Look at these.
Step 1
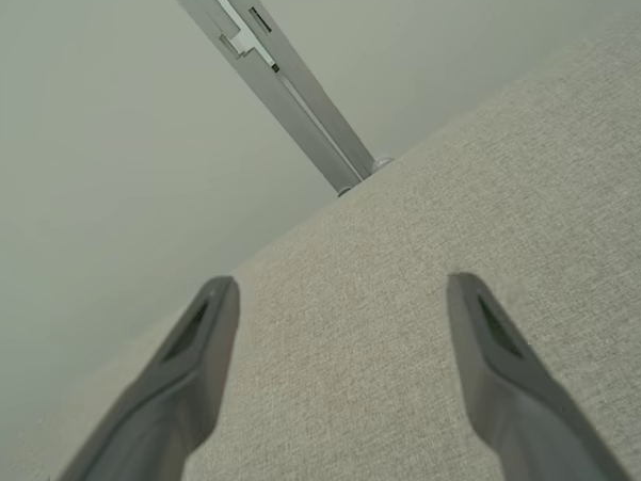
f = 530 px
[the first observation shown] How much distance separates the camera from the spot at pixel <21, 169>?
741 mm.
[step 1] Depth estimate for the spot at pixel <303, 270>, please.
394 mm.
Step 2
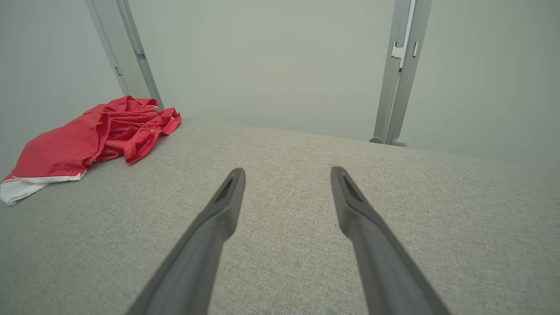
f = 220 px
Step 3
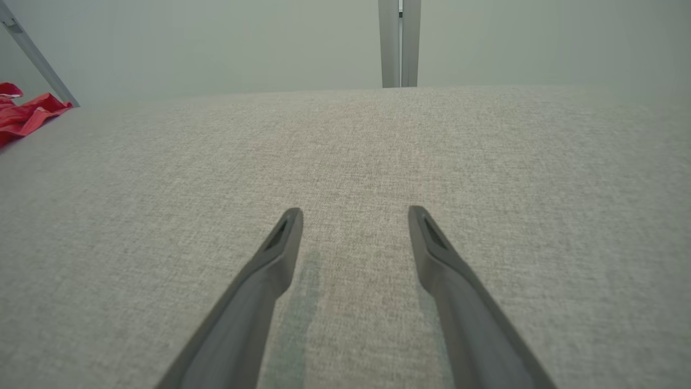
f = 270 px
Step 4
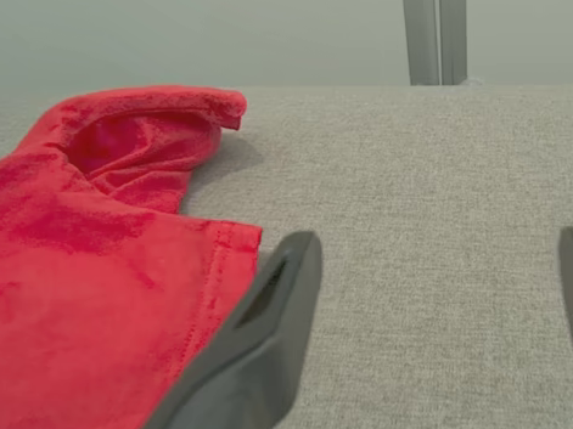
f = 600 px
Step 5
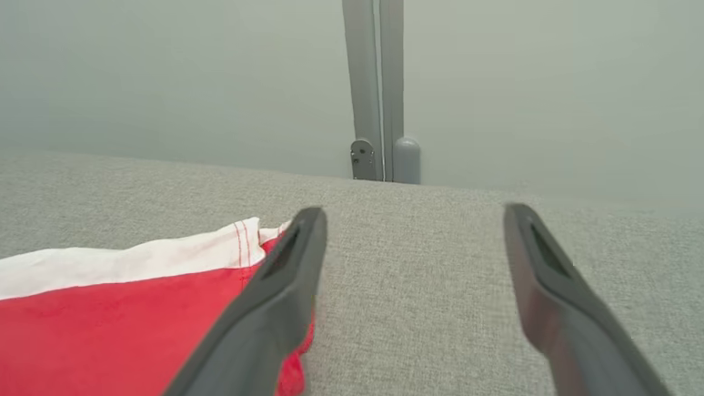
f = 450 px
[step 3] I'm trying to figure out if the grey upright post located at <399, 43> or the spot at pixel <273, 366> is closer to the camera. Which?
The spot at pixel <273, 366>.
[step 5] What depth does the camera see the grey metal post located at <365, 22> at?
563 mm.
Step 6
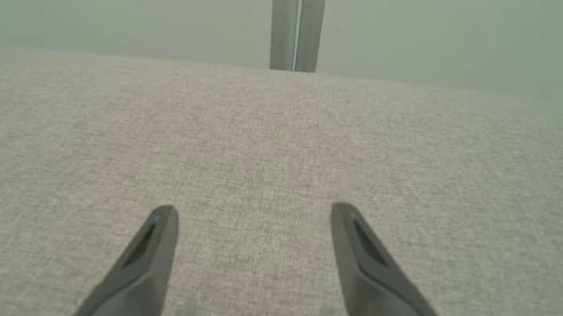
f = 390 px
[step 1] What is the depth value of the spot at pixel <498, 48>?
683 mm.
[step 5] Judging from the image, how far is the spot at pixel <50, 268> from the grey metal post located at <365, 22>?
434 mm.
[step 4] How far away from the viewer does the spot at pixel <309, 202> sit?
310 mm.
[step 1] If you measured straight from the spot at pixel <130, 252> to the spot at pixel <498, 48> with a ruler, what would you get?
612 mm.
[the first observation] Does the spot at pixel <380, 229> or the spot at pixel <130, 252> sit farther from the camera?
The spot at pixel <130, 252>.
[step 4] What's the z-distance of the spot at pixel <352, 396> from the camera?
212 mm.
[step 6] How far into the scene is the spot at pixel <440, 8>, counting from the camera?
555 mm.
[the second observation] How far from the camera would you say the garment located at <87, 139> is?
383 mm.
